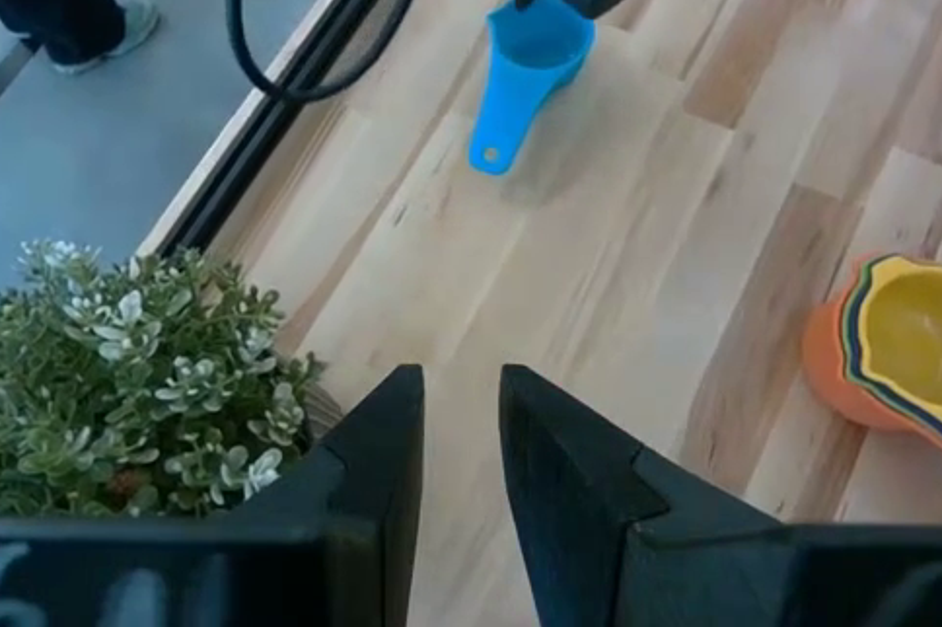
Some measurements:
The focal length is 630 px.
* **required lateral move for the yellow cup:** Right
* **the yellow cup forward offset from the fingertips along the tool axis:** 8.0 inches
